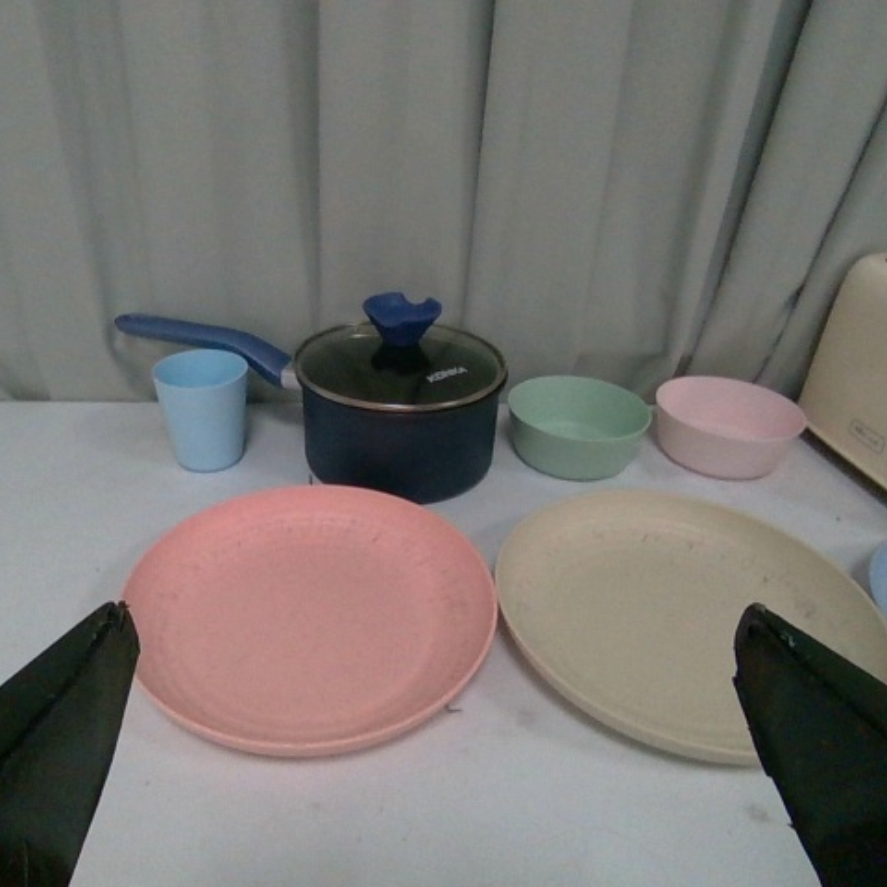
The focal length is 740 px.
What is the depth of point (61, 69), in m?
0.535
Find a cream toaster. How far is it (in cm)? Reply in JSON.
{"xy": [873, 398], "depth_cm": 58.9}
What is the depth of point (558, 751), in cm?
38.6
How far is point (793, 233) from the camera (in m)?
0.611
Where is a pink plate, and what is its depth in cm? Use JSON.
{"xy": [313, 619], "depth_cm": 47.1}
